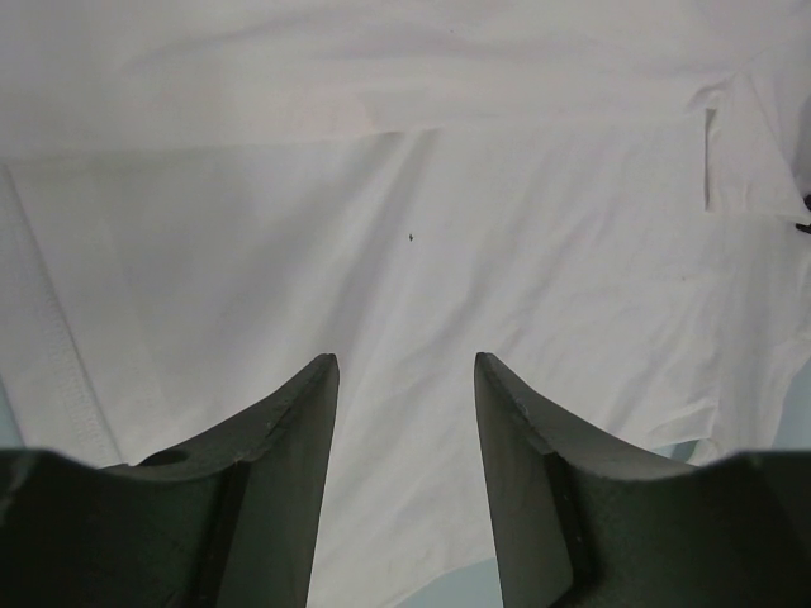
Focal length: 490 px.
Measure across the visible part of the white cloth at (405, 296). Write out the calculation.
Actual size ≈ 21.9 cm
Edges: (393, 134), (428, 579)
Size in the image = √((428 - 393)² + (579 - 134)²) = 446 px
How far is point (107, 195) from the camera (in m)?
0.16
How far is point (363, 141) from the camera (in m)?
0.20
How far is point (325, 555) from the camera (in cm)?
21.6
